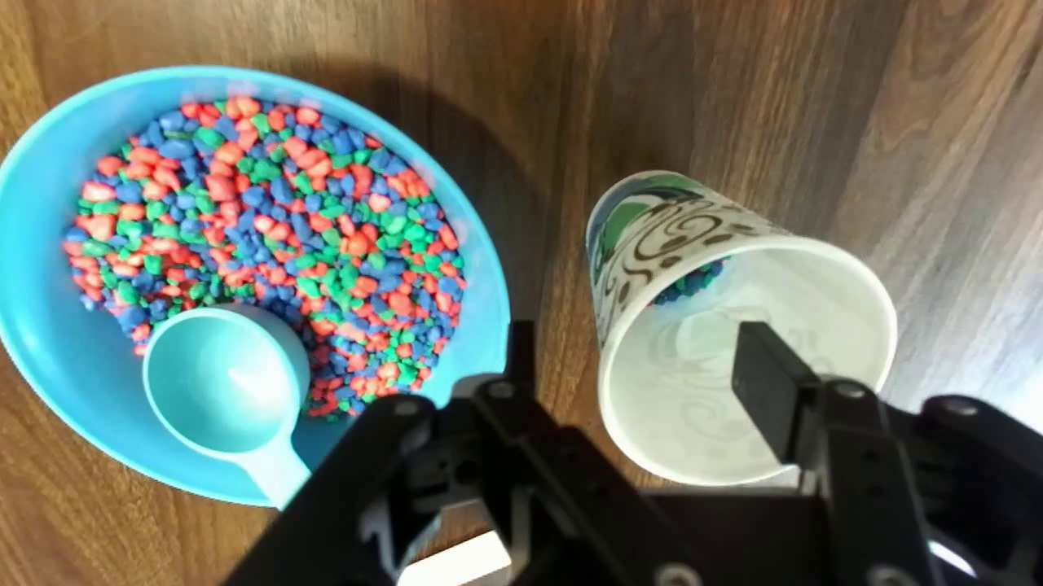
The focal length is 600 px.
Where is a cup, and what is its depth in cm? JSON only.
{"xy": [652, 245], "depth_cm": 18.6}
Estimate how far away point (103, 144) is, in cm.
19.9
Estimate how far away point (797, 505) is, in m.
0.094
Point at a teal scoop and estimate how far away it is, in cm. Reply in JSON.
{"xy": [229, 382], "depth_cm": 24.9}
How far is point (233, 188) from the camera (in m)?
0.205
